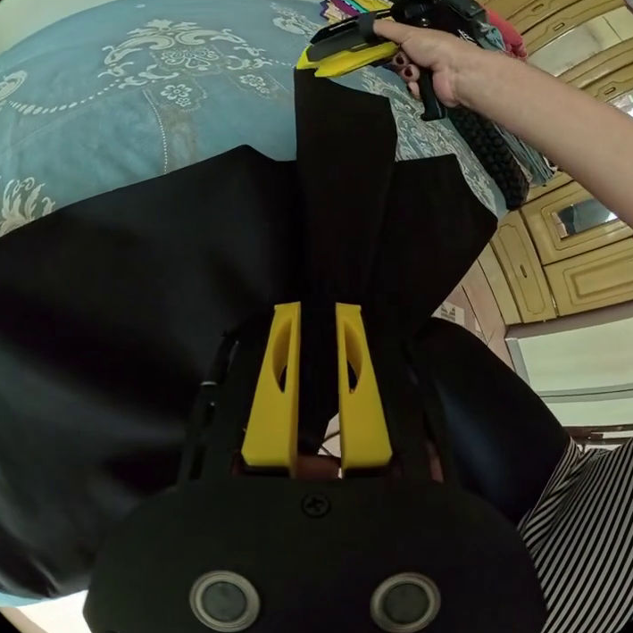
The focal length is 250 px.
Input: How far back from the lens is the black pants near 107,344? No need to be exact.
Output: About 22 centimeters.
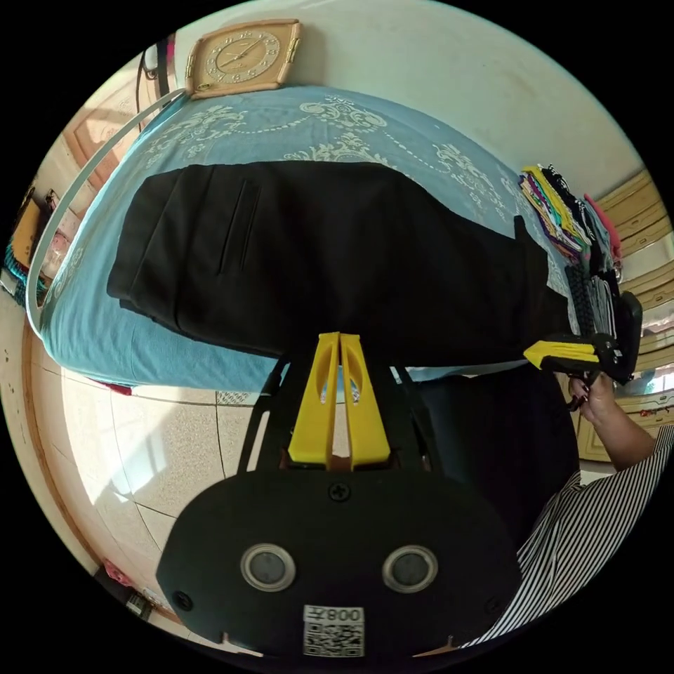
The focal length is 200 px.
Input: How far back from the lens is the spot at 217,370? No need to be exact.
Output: About 26 centimeters.
